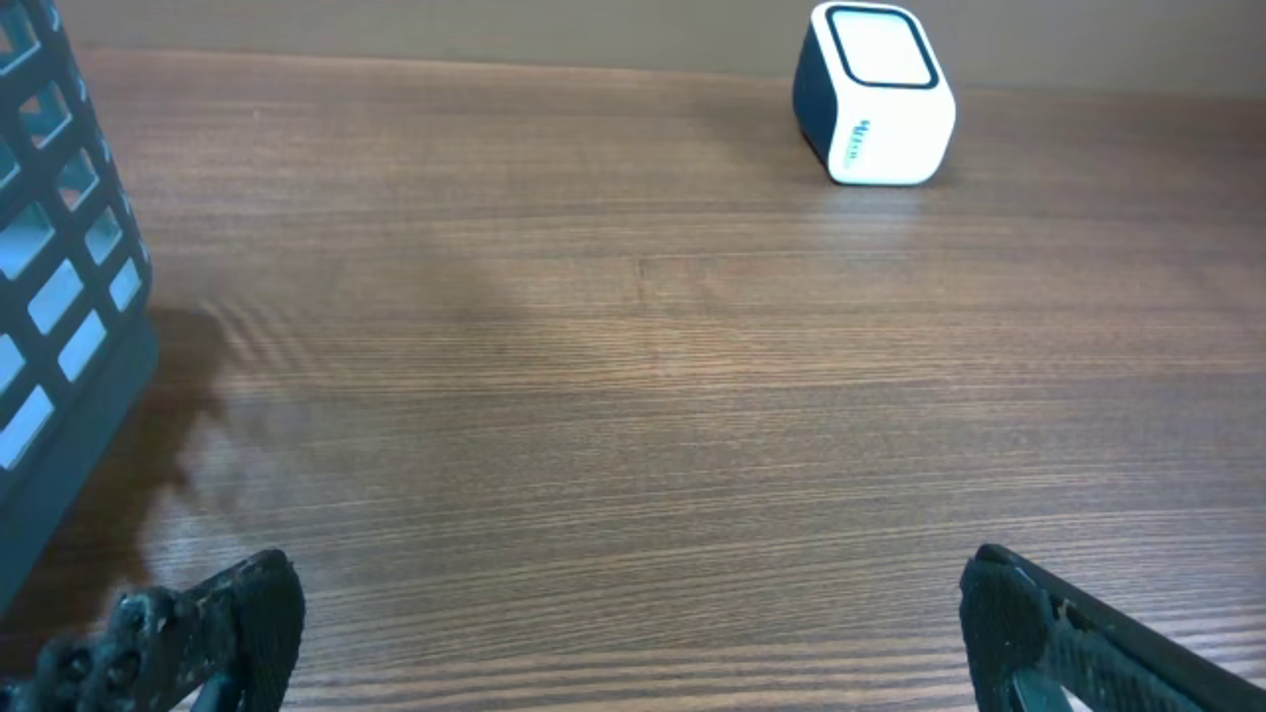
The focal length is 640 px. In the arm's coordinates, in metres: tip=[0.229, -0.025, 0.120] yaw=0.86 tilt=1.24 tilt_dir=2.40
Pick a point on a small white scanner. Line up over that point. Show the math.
Small white scanner: at (877, 111)
Spot straight below the gripper: below the picture
Offset right in the picture ≈ 0.170 m
Offset up in the picture ≈ 0.379 m
Picture right, in the arm's axes = (cos(yaw), sin(yaw)) = (cos(0.86), sin(0.86)) = (0.652, 0.758)
Picture up, in the arm's axes = (-sin(yaw), cos(yaw)) = (-0.758, 0.652)
Move = offset right × picture right + offset up × picture up = 0.170 × (0.652, 0.758) + 0.379 × (-0.758, 0.652) = (-0.176, 0.376) m
New position = tip + move = (0.229, -0.025) + (-0.176, 0.376) = (0.053, 0.351) m
Distance to move = √((-0.176)² + 0.376²) = 0.415 m
Already lined up (within 0.02 m)? 0.415 ≥ 0.02, so no
